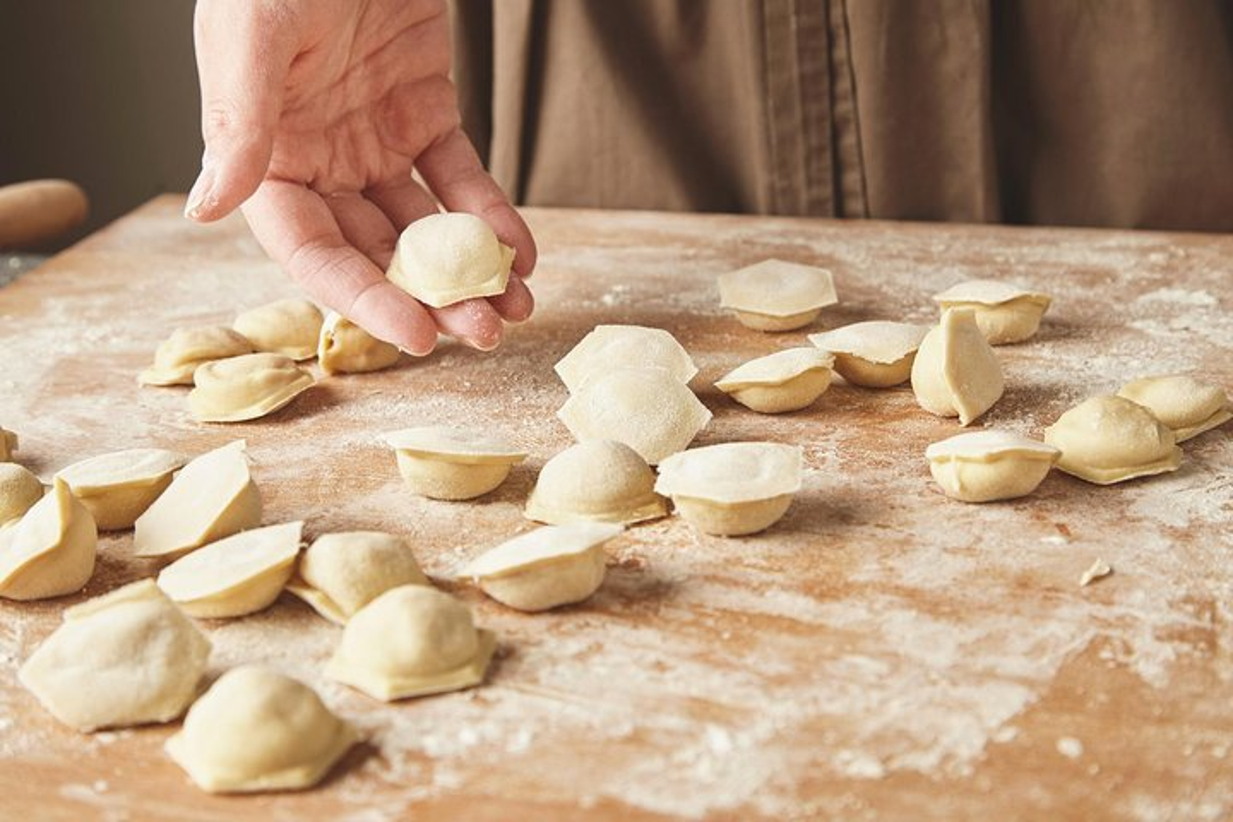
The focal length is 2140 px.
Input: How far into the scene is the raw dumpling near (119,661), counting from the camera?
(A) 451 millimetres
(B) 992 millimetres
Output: A
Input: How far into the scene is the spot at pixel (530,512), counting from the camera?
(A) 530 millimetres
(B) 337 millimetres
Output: A
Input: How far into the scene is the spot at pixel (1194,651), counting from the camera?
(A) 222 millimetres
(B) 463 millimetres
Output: B
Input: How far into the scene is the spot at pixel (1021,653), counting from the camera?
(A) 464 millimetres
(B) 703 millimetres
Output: A
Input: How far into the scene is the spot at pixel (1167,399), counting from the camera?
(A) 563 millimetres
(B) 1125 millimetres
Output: A
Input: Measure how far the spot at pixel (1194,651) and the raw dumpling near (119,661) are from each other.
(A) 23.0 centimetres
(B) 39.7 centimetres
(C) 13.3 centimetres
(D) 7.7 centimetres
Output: A
